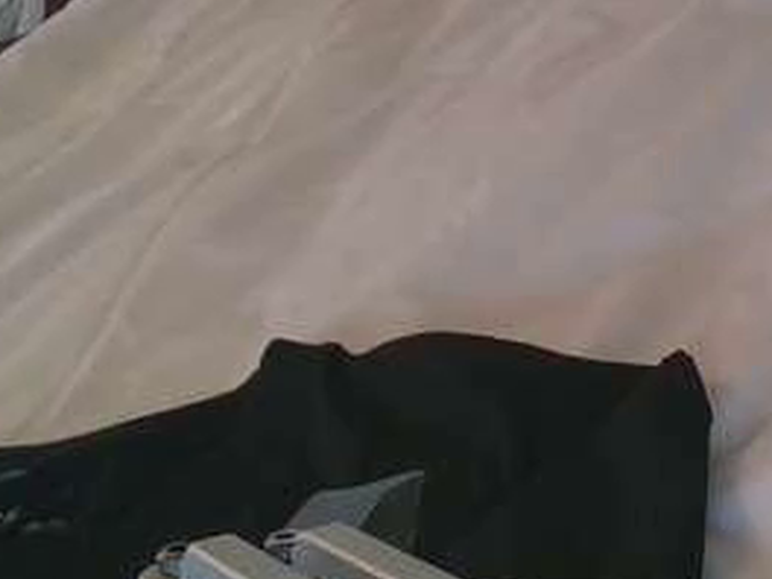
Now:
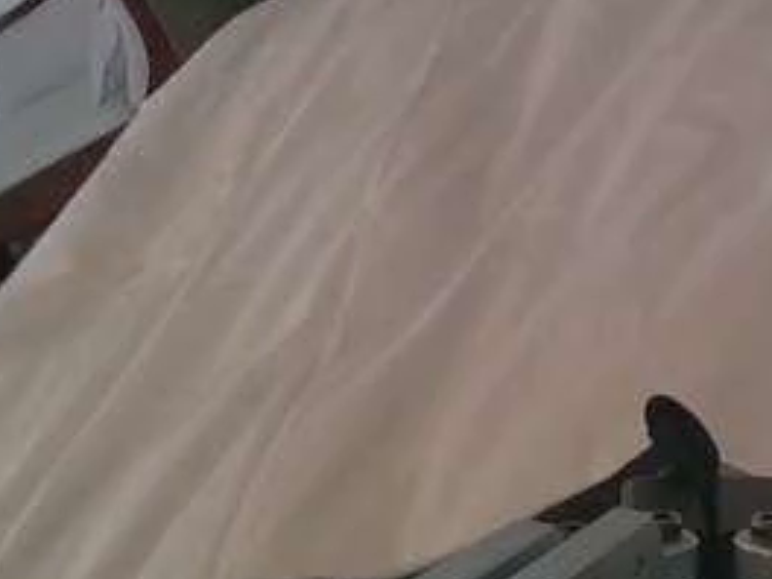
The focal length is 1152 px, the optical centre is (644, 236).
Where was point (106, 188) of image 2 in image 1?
[28, 55]
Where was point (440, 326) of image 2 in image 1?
[358, 124]
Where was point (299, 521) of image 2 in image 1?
[226, 220]
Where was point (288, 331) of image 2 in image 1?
[218, 128]
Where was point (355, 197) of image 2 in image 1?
[287, 54]
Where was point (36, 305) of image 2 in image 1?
out of view
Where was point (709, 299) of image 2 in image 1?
[582, 104]
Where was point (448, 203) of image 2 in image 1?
[372, 61]
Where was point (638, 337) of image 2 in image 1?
[524, 123]
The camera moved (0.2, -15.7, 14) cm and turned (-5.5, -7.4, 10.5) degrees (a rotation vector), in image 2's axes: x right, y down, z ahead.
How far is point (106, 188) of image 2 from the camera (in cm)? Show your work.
Match in image 1: (28, 55)
Lens distortion: small
With the camera's turn undone = (28, 55) rotated by (5.5, 7.4, -10.5) degrees = (169, 52)
Parallax in y = 52 - 188 = -136 px
Pixels from centre = 52 - 236 = -184 px
Depth = (focal length · move down - pixels from centre · move ahead) / parallax = (1152 · (-15.7) - (-184) · 14) / (-136) = (-18086.4 - (-2576)) / (-136) = -15510.4 / (-136) = 114.0 cm
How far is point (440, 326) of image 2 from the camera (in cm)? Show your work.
Match in image 1: (358, 124)
Lens distortion: small
With the camera's turn undone = (358, 124) rotated by (5.5, 7.4, -10.5) degrees = (483, 56)
Parallax in y = 56 - 326 = -270 px
Pixels from centre = 56 - 236 = -180 px
Depth = (focal length · move down - pixels from centre · move ahead) / parallax = (1152 · (-15.7) - (-180) · 14) / (-270) = (-18086.4 - (-2520)) / (-270) = -15566.4 / (-270) = 57.7 cm
